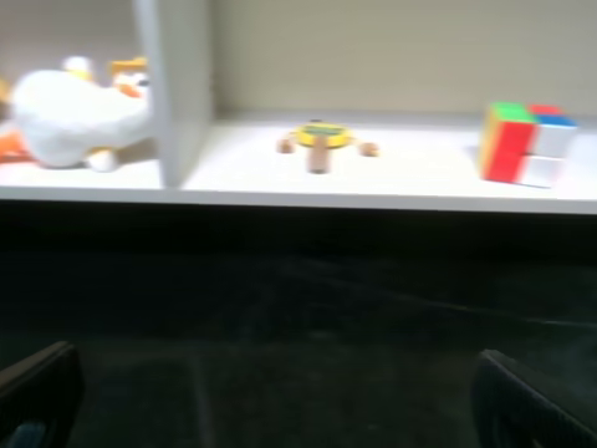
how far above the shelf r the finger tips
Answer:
7 cm.
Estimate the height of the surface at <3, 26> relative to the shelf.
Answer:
9 cm.
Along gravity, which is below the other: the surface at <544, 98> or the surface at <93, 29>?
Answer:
The surface at <544, 98>.
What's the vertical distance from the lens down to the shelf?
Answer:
15 cm.
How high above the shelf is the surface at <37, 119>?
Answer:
4 cm.
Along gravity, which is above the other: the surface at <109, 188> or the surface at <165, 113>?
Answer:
The surface at <165, 113>.
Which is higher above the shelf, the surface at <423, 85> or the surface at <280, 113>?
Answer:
The surface at <423, 85>.
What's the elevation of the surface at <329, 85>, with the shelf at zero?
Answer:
3 cm.
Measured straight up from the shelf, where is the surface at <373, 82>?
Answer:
3 cm.
